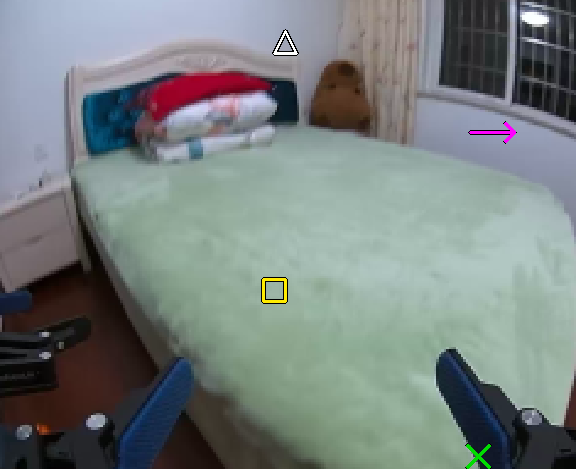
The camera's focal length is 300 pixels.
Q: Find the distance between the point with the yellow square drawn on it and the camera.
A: 39 centimetres
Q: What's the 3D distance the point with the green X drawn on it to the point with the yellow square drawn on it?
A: 33 centimetres
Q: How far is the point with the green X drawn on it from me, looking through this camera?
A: 6 centimetres
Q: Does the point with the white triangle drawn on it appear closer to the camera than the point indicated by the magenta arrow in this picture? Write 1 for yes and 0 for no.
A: 0
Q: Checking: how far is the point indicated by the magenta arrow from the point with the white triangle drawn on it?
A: 190 centimetres
